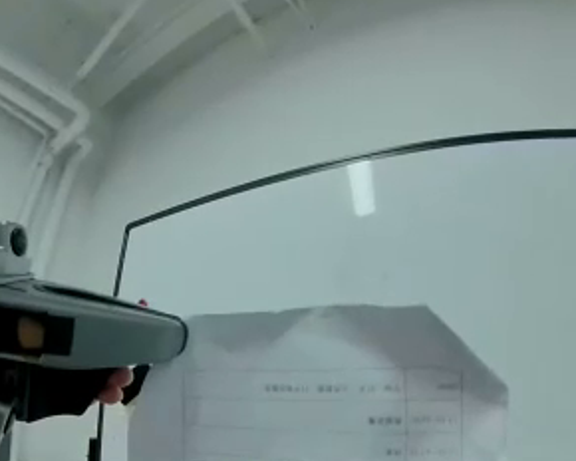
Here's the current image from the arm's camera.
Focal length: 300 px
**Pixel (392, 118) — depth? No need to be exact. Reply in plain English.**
The camera is 1.06 m from pixel (392, 118).

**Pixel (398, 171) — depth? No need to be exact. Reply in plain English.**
The camera is 0.53 m from pixel (398, 171).

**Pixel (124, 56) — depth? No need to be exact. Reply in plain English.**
The camera is 1.72 m from pixel (124, 56).

